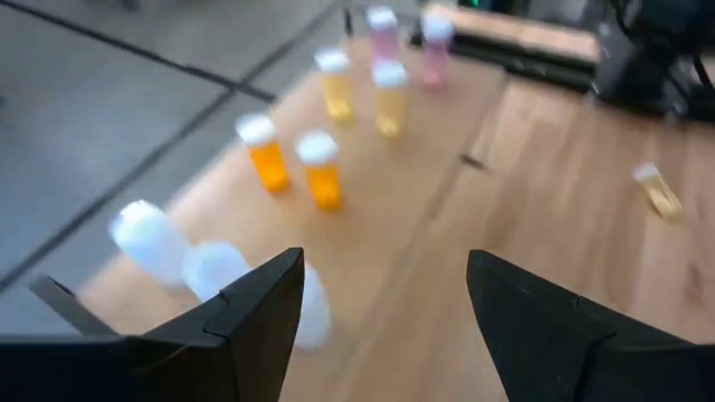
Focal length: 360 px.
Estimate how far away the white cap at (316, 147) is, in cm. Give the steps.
Physical span ≈ 3.0 cm
Edge pixels: (296, 147), (337, 147)
Apparent span = 337 − 296 = 41 px
Distance = focal length × physical span / apparent span = 360 × 3.0 / 41 = 26.3 cm
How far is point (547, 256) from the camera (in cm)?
41.3
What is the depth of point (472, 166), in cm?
50.0
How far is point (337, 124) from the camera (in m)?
0.35
